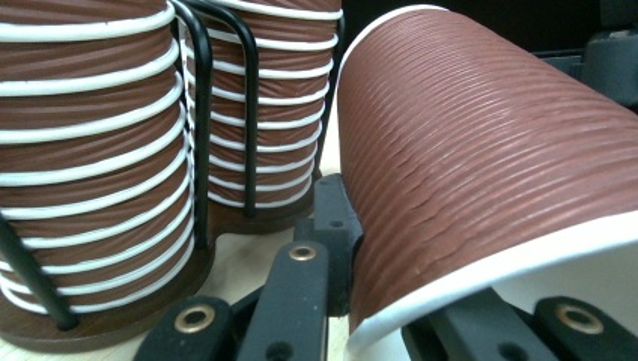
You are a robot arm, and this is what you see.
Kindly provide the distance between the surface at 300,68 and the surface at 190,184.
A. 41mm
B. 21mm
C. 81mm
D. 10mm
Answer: C.
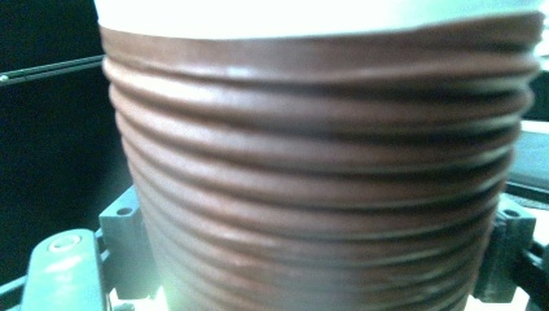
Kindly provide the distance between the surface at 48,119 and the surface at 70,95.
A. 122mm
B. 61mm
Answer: A.
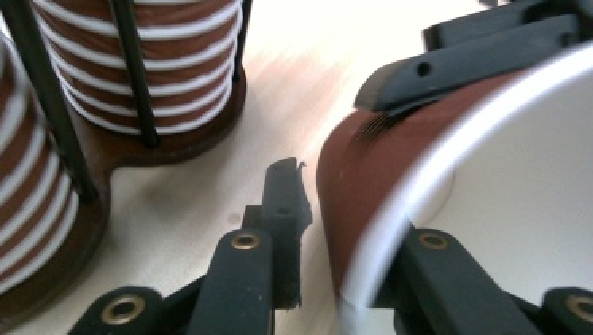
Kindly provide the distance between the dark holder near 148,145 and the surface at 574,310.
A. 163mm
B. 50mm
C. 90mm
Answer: A.
